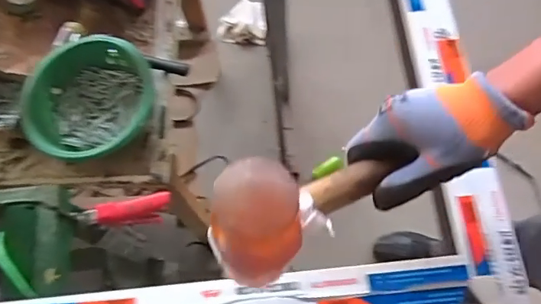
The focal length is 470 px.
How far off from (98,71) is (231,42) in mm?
803

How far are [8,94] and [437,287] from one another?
809 mm

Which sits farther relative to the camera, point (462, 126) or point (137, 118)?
point (137, 118)

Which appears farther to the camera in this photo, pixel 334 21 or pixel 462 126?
pixel 334 21

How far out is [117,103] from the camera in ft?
2.774

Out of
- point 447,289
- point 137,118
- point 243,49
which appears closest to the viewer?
point 447,289

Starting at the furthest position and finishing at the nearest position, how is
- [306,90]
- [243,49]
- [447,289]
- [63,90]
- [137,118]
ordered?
[306,90] → [243,49] → [63,90] → [137,118] → [447,289]

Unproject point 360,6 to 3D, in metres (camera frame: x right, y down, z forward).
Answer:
(0.328, -0.531, 1.715)

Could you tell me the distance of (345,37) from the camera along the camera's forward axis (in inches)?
68.31

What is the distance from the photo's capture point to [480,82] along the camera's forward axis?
368mm

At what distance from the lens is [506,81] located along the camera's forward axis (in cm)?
36.3

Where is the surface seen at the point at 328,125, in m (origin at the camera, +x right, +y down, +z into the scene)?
(0.232, -0.104, 1.862)

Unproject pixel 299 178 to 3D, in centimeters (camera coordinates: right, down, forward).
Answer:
(8.6, 7.7, 136.9)

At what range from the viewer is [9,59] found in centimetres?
91.4

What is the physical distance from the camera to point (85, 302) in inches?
17.87

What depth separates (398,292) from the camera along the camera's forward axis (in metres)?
0.442

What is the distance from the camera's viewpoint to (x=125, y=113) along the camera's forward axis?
836 millimetres

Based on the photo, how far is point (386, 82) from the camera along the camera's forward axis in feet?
5.929

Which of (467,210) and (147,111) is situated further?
(147,111)

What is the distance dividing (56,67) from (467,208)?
721mm

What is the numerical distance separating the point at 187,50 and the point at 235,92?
0.263m

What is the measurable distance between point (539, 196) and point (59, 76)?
4.935 feet

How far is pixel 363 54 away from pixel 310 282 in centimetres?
144.3
